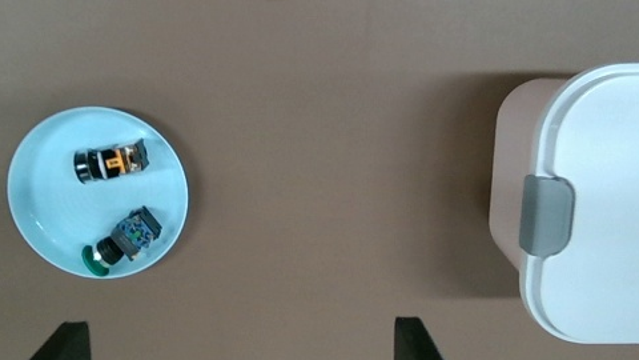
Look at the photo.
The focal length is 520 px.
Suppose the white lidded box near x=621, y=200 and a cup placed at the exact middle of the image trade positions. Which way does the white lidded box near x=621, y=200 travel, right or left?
Left
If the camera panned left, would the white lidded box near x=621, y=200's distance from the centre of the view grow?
Yes
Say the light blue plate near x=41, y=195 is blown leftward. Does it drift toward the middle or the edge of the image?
The edge
